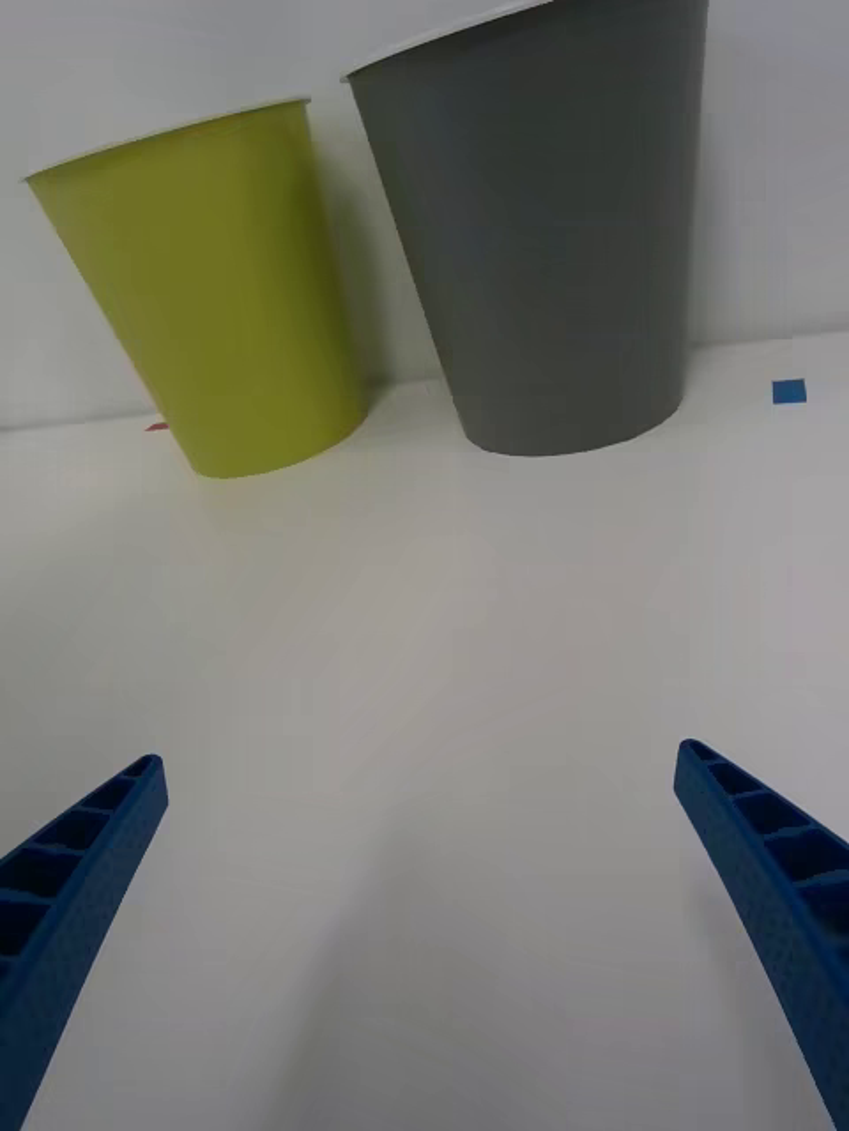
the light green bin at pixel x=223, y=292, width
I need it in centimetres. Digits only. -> 16.8
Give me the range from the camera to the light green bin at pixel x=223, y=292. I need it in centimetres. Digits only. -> 46.5
